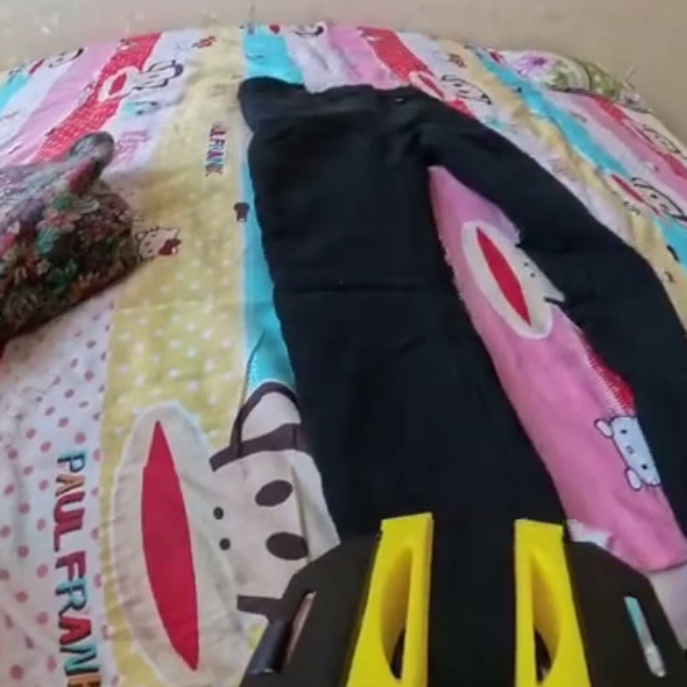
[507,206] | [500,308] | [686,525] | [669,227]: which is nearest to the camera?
[686,525]

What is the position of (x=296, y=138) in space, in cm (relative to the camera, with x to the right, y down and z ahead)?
(-7.6, -28.8, 66.0)

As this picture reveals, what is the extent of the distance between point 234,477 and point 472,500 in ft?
0.553

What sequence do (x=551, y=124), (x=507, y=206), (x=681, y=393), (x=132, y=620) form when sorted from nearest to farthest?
(x=132, y=620) → (x=681, y=393) → (x=507, y=206) → (x=551, y=124)

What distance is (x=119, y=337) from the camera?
1.352 feet

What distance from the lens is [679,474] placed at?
33.4 cm

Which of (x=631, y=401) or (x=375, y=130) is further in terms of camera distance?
(x=375, y=130)

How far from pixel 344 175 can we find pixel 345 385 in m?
0.359

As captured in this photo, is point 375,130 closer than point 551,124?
Yes

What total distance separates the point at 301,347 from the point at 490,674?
287 millimetres

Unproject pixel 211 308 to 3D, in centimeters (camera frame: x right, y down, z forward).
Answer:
(-12.0, -3.7, 44.0)

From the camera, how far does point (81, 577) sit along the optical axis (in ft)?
0.852

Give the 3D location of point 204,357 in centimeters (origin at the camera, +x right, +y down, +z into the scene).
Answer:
(-11.5, 0.6, 39.7)

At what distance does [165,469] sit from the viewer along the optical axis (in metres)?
0.323

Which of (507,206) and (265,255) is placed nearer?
(265,255)

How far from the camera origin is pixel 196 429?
34.8cm

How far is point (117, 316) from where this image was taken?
0.430 metres

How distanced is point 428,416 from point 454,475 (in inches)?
2.16

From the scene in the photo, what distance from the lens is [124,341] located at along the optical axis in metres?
0.410

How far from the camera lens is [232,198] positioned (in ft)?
1.918

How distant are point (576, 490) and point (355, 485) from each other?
0.185 m

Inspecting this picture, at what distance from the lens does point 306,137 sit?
0.667 metres

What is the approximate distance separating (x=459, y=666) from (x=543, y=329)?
0.367m
